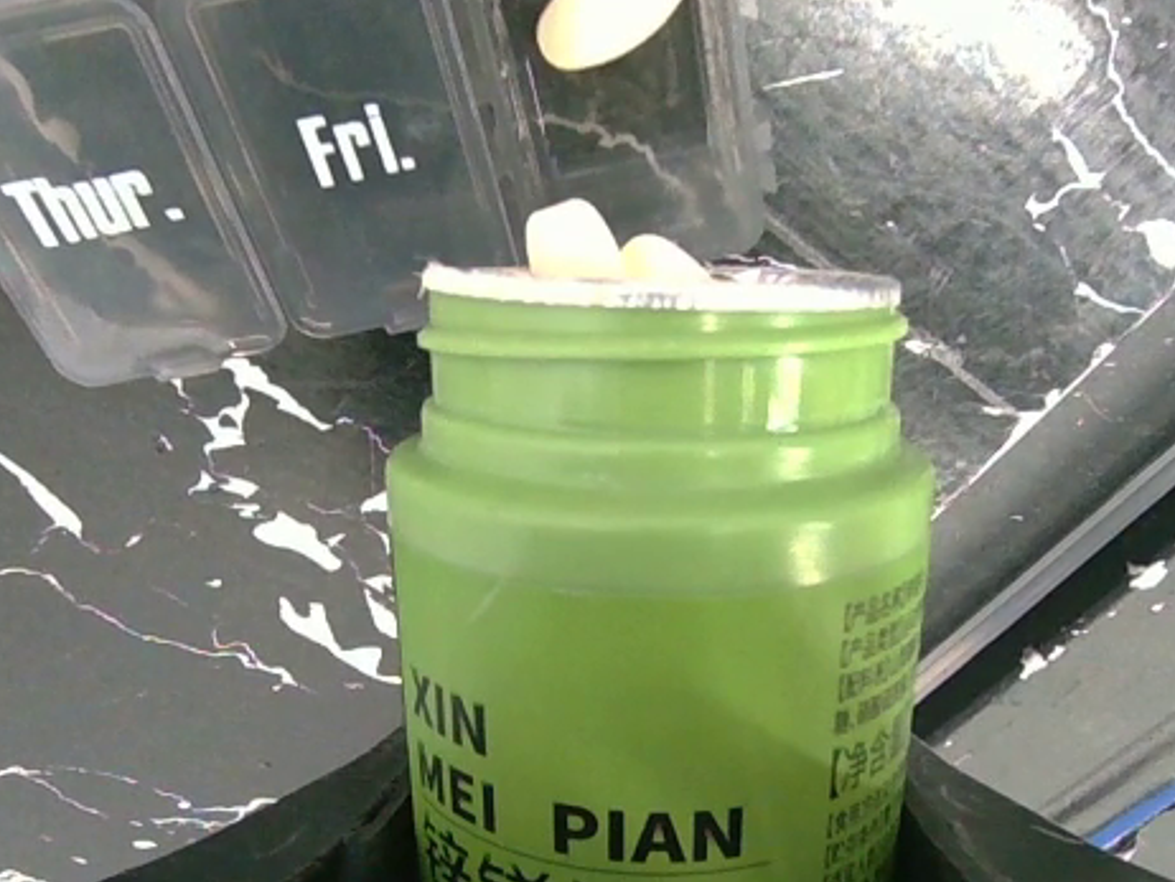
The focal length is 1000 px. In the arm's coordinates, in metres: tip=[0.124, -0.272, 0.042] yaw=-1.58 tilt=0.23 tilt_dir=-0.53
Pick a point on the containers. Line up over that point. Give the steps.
Containers: pixel (186, 143)
Spot straight below the gripper: (639, 574)
Offset right in the picture ≈ -0.049 m
Offset up in the picture ≈ 0.079 m
Picture right, in the arm's axes = (cos(yaw), sin(yaw)) = (cos(-1.58), sin(-1.58)) = (-0.009, -1.000)
Picture up, in the arm's axes = (-sin(yaw), cos(yaw)) = (1.000, -0.009)
Move = offset right * picture right + offset up * picture up = -0.049 * (-0.009, -1.000) + 0.079 * (1.000, -0.009) = (0.079, 0.048) m
Goal = tip + move = (0.124, -0.272) + (0.079, 0.048) = (0.203, -0.224) m
Length of the move = sqrt(0.079^2 + 0.048^2) = 0.092 m
Lined up before the move (within 0.02 m)? 0.092 >= 0.02, so no
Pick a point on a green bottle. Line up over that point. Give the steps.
Green bottle: pixel (654, 690)
Spot straight below the gripper: (639, 574)
Offset right in the picture ≈ -0.005 m
Offset up in the picture ≈ 0.053 m (as if seen from straight overhead; perspective puts the point's pixel below the landing spot)
Picture right, in the arm's axes = (cos(yaw), sin(yaw)) = (cos(-1.58), sin(-1.58)) = (-0.009, -1.000)
Picture up, in the arm's axes = (-sin(yaw), cos(yaw)) = (1.000, -0.009)
Move = offset right * picture right + offset up * picture up = -0.005 * (-0.009, -1.000) + 0.053 * (1.000, -0.009) = (0.053, 0.005) m
Goal = tip + move = (0.124, -0.272) + (0.053, 0.005) = (0.177, -0.267) m
Length of the move = sqrt(0.053^2 + 0.005^2) = 0.053 m
Lined up before the move (within 0.02 m)? 0.053 >= 0.02, so no
